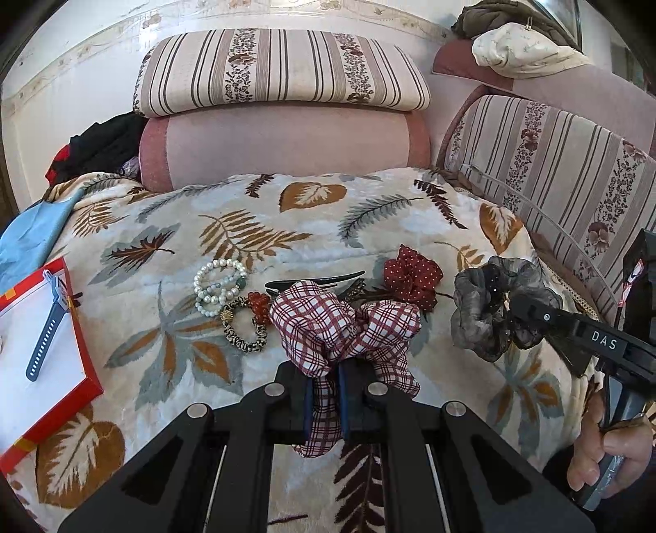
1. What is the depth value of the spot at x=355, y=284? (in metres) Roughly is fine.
0.26 m
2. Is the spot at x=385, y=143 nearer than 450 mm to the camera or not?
nope
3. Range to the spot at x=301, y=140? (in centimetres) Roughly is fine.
53 cm
